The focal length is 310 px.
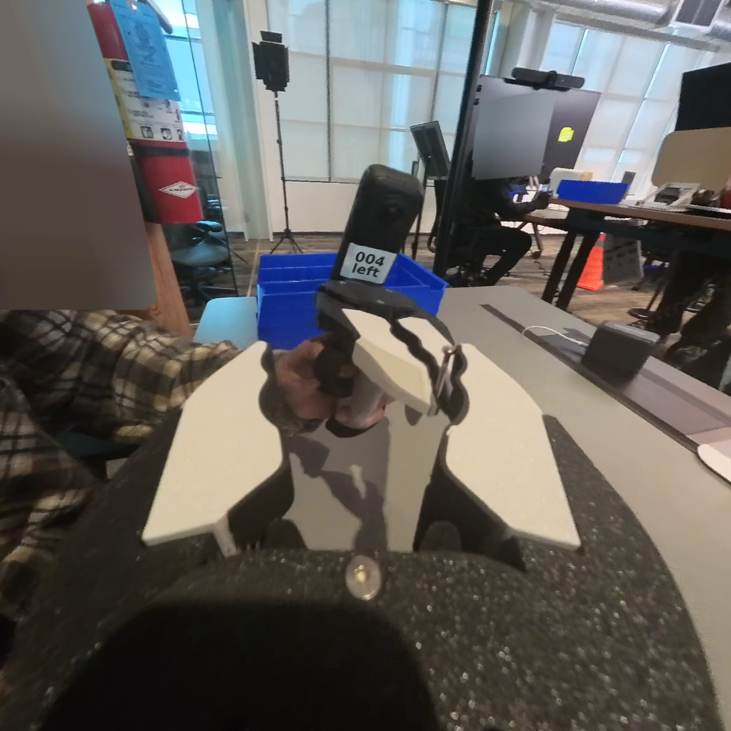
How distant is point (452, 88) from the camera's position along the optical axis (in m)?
4.249

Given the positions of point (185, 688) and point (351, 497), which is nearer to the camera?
point (185, 688)

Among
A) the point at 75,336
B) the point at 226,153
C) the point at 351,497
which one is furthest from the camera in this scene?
the point at 226,153

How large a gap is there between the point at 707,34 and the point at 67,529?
7.301 meters

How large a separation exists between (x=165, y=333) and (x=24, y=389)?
0.405 ft

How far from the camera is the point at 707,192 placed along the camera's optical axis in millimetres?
1447

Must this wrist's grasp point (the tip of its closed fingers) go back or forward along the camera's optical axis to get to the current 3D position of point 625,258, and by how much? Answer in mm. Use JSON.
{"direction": "forward", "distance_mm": 2090}

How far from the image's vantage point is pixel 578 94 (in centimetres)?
357.8

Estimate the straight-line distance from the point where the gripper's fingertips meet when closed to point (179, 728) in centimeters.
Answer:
12.1

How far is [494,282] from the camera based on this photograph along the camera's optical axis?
2.517 m

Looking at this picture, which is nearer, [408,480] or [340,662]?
[340,662]

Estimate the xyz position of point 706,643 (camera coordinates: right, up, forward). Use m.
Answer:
(0.226, -0.184, 0.204)

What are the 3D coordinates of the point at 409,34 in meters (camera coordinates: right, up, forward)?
(0.551, 4.144, 3.843)

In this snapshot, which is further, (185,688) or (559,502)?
(559,502)

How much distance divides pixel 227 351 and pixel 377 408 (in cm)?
18.0

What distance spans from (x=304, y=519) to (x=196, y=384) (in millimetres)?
171

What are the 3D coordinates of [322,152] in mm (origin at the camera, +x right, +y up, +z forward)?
(-602, 2960, 4269)

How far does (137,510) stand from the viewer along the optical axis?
2.44 inches

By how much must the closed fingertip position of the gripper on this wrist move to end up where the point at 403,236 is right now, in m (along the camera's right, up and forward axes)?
(0.029, 0.088, 0.088)

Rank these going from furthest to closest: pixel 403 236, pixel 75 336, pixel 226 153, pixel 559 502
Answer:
pixel 226 153, pixel 75 336, pixel 403 236, pixel 559 502

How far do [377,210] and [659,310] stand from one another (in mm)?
2753

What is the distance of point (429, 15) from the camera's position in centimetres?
379.3

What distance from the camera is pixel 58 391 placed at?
295mm

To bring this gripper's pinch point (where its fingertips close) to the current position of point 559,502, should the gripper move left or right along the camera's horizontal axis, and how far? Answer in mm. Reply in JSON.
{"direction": "right", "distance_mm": 41}

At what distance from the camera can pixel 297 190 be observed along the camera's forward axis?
4.303 meters

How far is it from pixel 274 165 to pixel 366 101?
1509 mm

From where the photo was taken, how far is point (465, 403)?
9.3 cm
